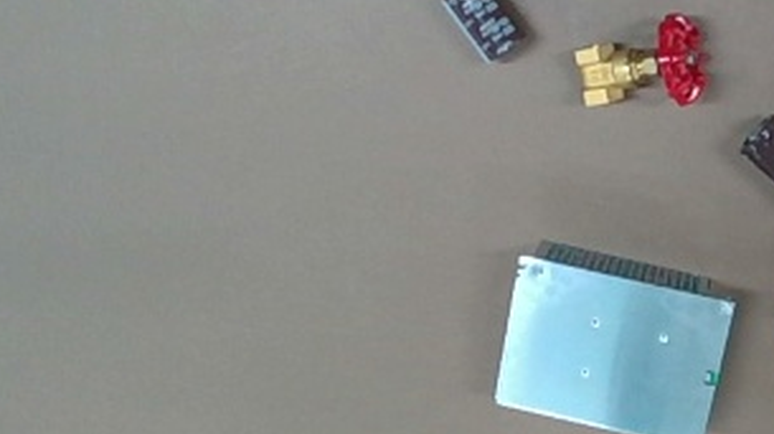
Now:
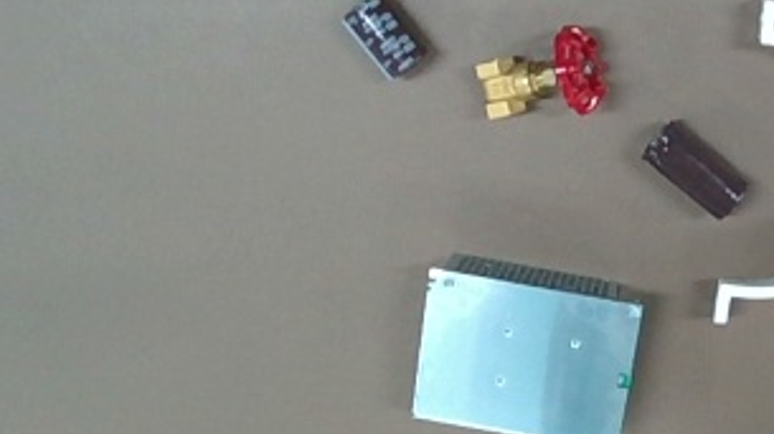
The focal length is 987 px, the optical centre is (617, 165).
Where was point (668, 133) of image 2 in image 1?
[769, 127]
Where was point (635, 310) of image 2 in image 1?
[726, 307]
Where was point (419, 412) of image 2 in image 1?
[502, 399]
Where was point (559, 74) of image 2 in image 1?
[662, 64]
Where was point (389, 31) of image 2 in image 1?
[489, 13]
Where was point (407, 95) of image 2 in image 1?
[503, 78]
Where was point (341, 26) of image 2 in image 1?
[440, 6]
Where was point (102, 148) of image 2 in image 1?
[197, 120]
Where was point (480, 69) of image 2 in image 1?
[579, 55]
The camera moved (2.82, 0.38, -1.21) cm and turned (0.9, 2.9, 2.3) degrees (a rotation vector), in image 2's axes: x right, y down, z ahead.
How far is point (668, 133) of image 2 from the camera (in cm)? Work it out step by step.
In image 1: (769, 127)
Lens distortion: small
With the camera's turn undone = (769, 127) rotated by (-0.9, -2.9, -2.3) degrees = (717, 138)
Parallax in x = 717 - 668 = 49 px
Pixels from centre = 717 - 617 = 100 px
Depth = (focal length * move right - pixels from centre * move ahead) / parallax = (987 * 2.82 - 100 * (-1.21)) / 49 = (2783.34 - (-121)) / 49 = 2904.34 / 49 = 59.3 cm
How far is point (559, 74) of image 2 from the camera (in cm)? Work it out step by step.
In image 1: (662, 64)
Lens distortion: small
With the camera's turn undone = (662, 64) rotated by (-0.9, -2.9, -2.3) degrees = (608, 79)
Parallax in x = 608 - 559 = 49 px
Pixels from centre = 608 - 617 = -9 px
Depth = (focal length * move right - pixels from centre * move ahead) / parallax = (987 * 2.82 - (-9) * (-1.21)) / 49 = (2783.34 - 10.89) / 49 = 2772.45 / 49 = 56.6 cm
